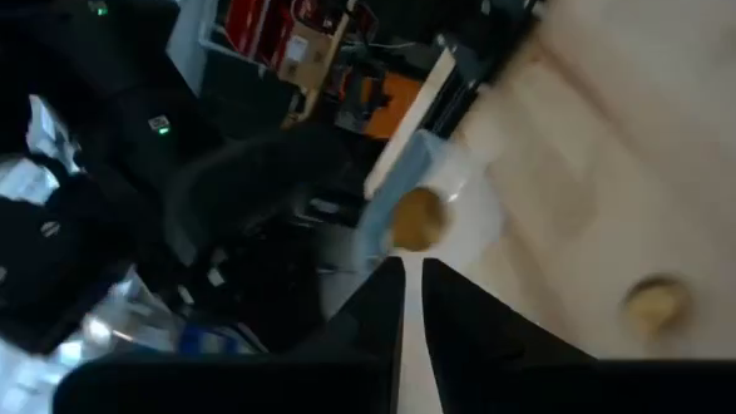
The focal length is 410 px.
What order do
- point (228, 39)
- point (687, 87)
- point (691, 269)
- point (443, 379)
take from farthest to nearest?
point (228, 39) > point (687, 87) > point (691, 269) > point (443, 379)

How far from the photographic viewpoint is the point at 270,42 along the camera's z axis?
3.86 metres

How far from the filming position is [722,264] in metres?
0.22

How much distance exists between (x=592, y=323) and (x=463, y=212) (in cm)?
21.9

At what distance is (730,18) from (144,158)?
0.35 meters

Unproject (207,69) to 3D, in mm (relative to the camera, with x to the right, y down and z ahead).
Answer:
(-1798, -1540, 4611)

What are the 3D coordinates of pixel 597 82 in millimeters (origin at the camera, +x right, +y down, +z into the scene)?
(201, -109, 347)

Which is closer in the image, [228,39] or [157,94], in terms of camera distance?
[157,94]

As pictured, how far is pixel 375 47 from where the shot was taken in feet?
9.65

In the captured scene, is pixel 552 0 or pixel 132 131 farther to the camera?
pixel 552 0

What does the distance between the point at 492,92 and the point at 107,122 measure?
17.22 inches

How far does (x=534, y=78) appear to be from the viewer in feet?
1.42

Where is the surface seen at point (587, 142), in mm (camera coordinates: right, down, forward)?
(187, -55, 338)

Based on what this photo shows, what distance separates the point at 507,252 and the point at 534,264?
0.134 ft

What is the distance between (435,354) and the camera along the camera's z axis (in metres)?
0.09

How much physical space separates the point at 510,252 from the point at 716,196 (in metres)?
0.18

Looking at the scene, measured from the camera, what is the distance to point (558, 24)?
1.371 ft

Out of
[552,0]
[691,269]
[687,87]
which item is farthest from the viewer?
[552,0]

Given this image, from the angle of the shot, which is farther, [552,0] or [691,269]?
[552,0]

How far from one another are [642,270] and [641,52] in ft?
0.57

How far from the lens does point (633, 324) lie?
259 millimetres

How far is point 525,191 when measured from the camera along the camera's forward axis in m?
0.40

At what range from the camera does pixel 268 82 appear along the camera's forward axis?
183.73 inches
